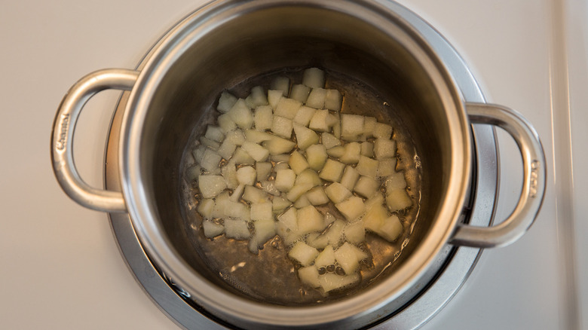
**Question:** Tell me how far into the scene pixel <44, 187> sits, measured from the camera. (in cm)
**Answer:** 36.5 cm

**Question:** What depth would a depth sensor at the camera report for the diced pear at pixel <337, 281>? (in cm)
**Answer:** 37.2 cm

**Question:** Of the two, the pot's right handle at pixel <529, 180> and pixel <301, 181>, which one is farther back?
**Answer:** pixel <301, 181>

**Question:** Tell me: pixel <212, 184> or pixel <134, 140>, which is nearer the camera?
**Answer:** pixel <134, 140>

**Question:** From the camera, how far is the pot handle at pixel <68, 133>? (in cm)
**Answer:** 29.2 cm

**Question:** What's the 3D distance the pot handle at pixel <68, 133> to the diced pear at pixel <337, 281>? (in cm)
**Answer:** 19.6 cm

